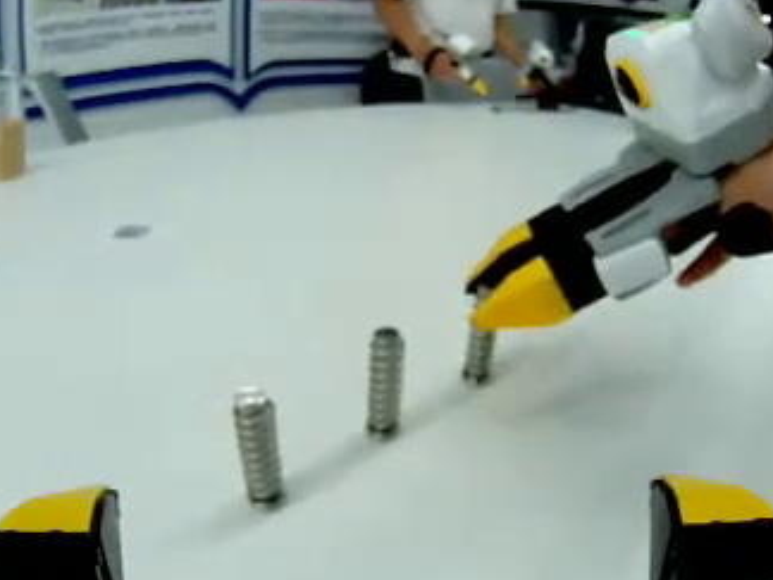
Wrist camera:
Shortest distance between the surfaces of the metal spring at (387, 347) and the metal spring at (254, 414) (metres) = 0.056
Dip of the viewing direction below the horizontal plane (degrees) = 28
